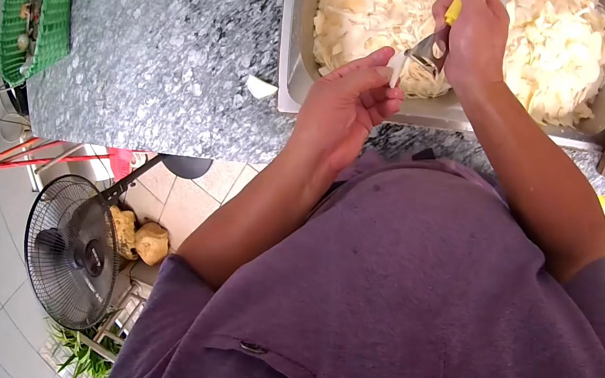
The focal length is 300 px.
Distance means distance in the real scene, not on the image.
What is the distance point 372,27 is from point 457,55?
28.5cm

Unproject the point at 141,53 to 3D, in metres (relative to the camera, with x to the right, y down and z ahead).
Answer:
(-0.357, -0.269, 0.524)

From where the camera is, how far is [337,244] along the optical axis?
0.254 metres

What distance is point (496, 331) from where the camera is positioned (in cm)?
15.9

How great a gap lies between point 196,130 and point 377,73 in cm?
41.0

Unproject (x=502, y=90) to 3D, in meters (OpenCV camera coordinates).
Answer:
(0.189, -0.095, 0.231)

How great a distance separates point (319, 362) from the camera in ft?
0.529

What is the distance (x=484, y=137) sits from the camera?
264mm

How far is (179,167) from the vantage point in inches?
60.85

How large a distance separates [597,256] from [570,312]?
98 mm

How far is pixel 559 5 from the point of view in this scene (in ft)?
1.045

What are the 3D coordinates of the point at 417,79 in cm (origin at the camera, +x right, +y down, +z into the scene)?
(21.3, -20.9, 51.1)

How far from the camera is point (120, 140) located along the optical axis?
634 mm

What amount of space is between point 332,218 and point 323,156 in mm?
60

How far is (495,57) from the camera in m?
0.222

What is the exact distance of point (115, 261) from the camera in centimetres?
88.0

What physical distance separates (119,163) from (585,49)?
2.002 m

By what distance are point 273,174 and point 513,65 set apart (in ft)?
1.552
